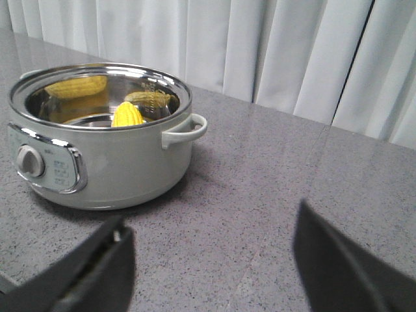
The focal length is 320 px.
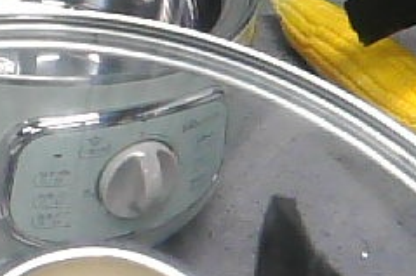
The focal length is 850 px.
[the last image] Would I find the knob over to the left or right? Left
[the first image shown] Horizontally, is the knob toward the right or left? Left
